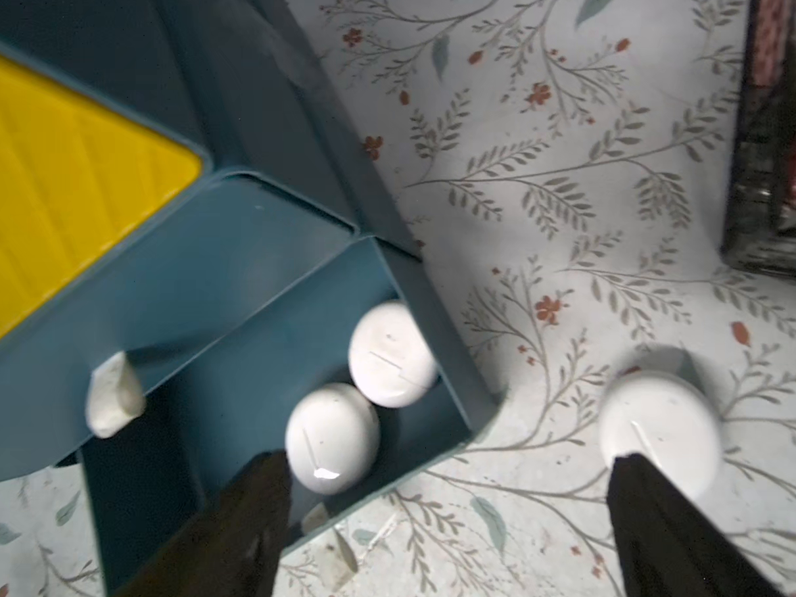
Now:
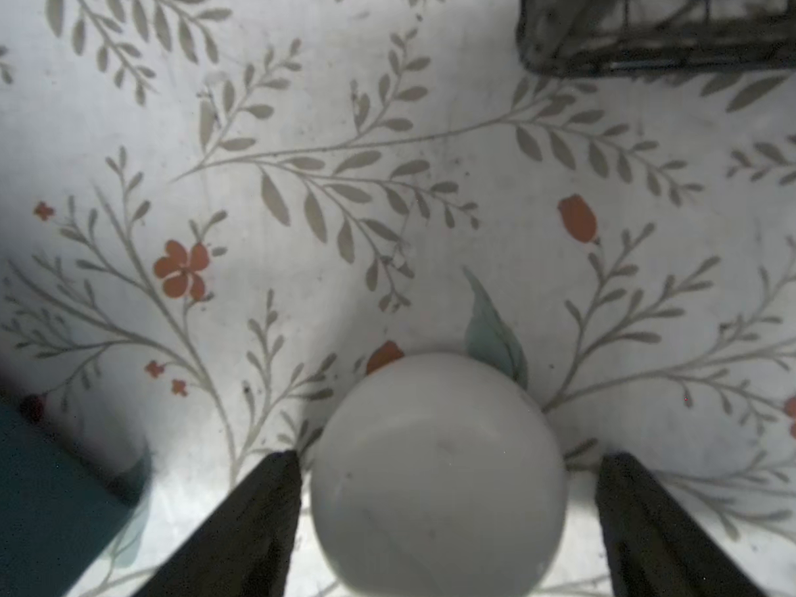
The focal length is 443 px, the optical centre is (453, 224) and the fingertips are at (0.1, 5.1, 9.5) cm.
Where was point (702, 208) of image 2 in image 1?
out of view
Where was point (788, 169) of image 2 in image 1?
out of view
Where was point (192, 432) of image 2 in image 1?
[530, 384]
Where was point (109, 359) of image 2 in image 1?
[503, 339]
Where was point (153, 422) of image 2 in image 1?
[513, 374]
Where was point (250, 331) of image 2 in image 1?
[571, 344]
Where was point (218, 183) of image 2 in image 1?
[573, 277]
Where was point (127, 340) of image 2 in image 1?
[513, 333]
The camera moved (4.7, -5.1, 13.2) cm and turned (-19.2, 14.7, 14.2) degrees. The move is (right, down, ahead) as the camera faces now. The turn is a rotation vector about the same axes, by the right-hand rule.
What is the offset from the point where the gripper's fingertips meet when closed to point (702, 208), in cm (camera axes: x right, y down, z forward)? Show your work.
In image 1: out of view, so can't triangulate
Estimated depth ≈ 8.8 cm
Right of the camera = (x − centre x) × depth ÷ focal length = (702 − 453) × 8.8 ÷ 443 = 4.9 cm
Down from the camera = (y − centre y) × depth ÷ focal length = (208 − 224) × 8.8 ÷ 443 = -0.3 cm
Offset = (right, down, depth) − fingertips = (4.9, -0.3, 8.8) − (0.1, 5.1, 9.5) = (4.8, -5.4, -0.7) cm
Would the fingertips close on that exact spot? no
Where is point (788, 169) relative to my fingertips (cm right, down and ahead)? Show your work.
In image 1: out of view, so can't triangulate
Estimated depth ≈ 8.7 cm
Right of the camera = (x − centre x) × depth ÷ focal length = (788 − 453) × 8.7 ÷ 443 = 6.6 cm
Down from the camera = (y − centre y) × depth ÷ focal length = (169 − 224) × 8.7 ÷ 443 = -1.1 cm
Offset = (right, down, depth) − fingertips = (6.6, -1.1, 8.7) − (0.1, 5.1, 9.5) = (6.5, -6.2, -0.8) cm
Would the fingertips close on that exact spot? no
